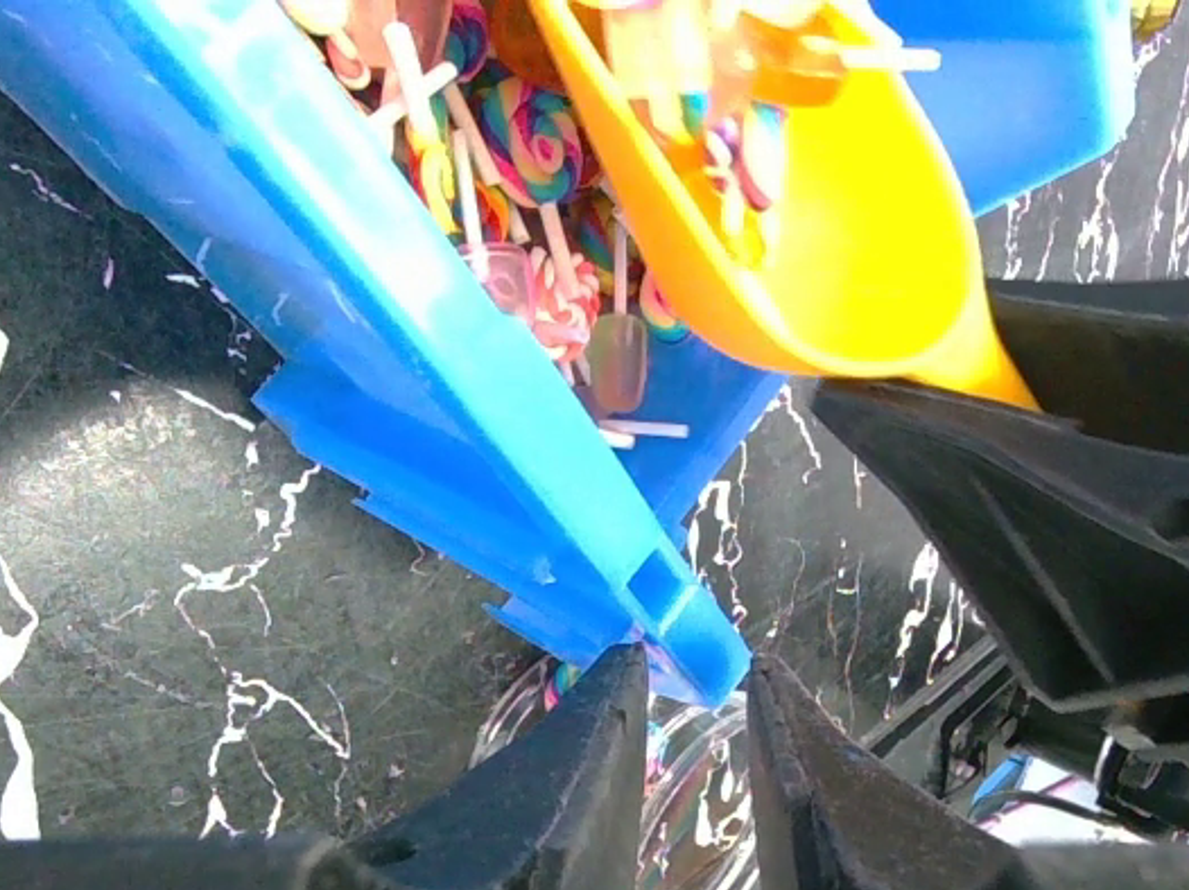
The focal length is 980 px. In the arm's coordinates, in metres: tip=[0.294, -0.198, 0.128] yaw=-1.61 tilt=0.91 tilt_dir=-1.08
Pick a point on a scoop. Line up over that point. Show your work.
Scoop: at (853, 249)
Going straight down, the gripper lands at: (692, 667)
Gap right in the image ≈ 0.074 m
Gap up in the image ≈ 0.051 m
Image right, in the arm's axes = (cos(yaw), sin(yaw)) = (cos(-1.61), sin(-1.61)) = (-0.039, -0.999)
Image up, in the arm's axes = (-sin(yaw), cos(yaw)) = (0.999, -0.039)
Move = gap right × image right + gap up × image up = 0.074 × (-0.039, -0.999) + 0.051 × (0.999, -0.039) = (0.048, -0.076) m
New position = tip + move = (0.294, -0.198) + (0.048, -0.076) = (0.342, -0.274) m
Length of the move = √(0.048² + (-0.076)²) = 0.090 m
Lined up to begin with (within 0.02 m)? 0.090 ≥ 0.02, so no
